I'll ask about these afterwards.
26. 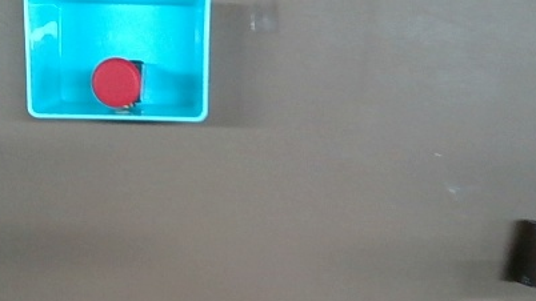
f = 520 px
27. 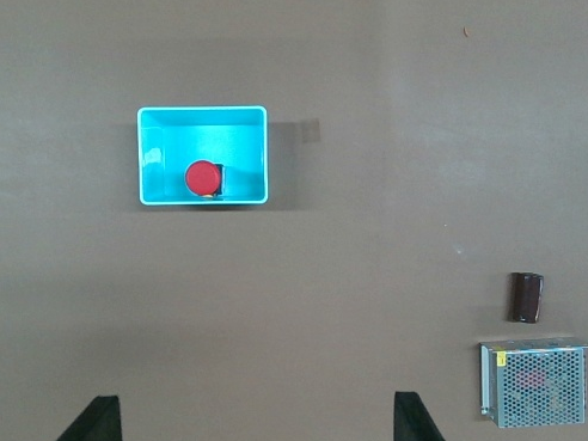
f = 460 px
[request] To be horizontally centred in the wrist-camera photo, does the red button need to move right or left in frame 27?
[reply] right
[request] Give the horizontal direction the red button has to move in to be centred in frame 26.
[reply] right
